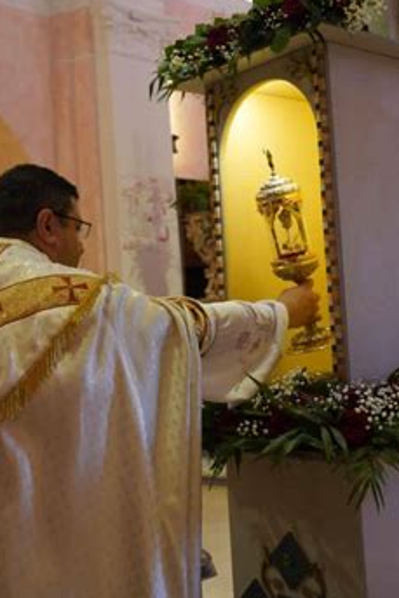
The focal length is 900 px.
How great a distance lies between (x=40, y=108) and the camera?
7.79 m

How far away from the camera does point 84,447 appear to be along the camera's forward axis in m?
2.24

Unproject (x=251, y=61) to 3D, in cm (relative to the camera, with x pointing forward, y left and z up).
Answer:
(289, -17, 77)

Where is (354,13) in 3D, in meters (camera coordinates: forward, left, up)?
(2.64, -0.47, 0.86)

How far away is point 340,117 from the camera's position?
106 inches

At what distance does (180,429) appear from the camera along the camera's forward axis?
2323 mm

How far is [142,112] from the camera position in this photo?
25.7 ft

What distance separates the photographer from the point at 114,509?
227 cm

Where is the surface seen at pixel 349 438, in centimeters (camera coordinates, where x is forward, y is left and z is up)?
(244, -40, -37)

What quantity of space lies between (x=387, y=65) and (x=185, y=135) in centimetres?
722

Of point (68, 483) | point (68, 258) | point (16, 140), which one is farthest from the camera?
point (16, 140)

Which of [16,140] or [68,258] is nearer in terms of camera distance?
[68,258]

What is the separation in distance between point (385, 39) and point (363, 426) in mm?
1200

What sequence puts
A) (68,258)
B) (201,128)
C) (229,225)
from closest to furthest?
1. (68,258)
2. (229,225)
3. (201,128)

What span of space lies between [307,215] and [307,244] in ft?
0.68

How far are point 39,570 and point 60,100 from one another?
6164mm

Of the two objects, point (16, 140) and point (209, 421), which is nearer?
point (209, 421)

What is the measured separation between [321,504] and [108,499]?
0.71 meters

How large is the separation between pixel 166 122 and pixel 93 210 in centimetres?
106

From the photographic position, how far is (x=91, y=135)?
7.70 metres

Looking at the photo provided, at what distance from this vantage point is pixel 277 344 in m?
2.65

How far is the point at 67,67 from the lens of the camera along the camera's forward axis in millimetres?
7842
